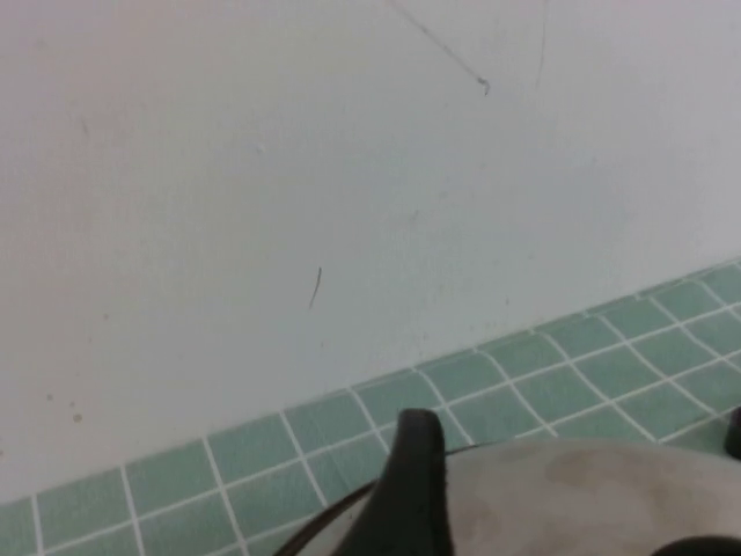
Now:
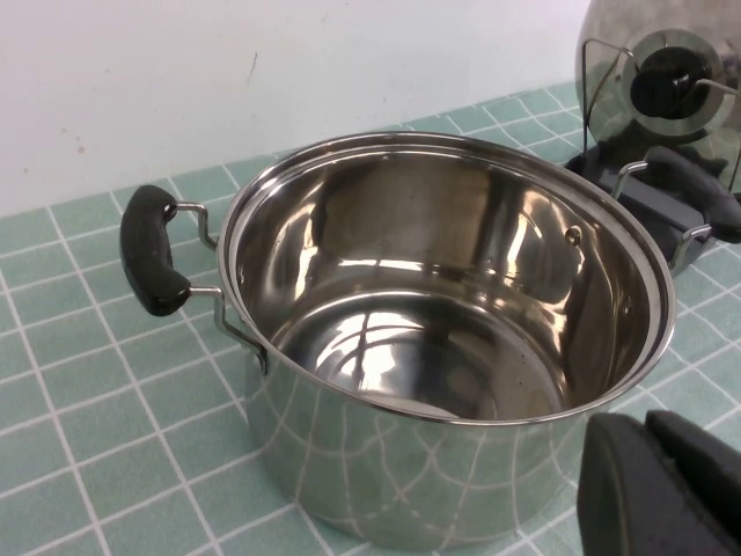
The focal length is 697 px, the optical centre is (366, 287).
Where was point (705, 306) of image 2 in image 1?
out of view
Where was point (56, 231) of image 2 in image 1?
[36, 537]
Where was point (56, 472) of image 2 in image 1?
out of view
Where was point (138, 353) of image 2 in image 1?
out of view
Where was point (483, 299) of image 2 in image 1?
out of view
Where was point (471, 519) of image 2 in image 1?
out of view
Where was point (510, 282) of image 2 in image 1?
out of view
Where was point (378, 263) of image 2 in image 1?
out of view
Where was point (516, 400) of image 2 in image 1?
out of view
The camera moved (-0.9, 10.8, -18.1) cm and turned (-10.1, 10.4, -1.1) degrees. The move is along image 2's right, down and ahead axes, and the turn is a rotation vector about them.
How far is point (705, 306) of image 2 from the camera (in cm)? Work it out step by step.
In image 1: out of view, so can't triangulate
Estimated depth ~ 51.8 cm
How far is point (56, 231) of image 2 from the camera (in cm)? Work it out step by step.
In image 1: (36, 537)
Lens distortion: small
Without the rotation = (36, 537) rotated by (10.1, -10.4, 1.1) degrees = (-118, 417)
Disparity in y = 417 - 231 = 186 px
Pixels from centre = 417 - 287 = 130 px
Depth = (focal length * move down - pixels from centre * move ahead) / disparity = (697 * 10.8 - 130 * (-18.1)) / 186 = (7527.6 - (-2353)) / 186 = 9880.6 / 186 = 53.1 cm
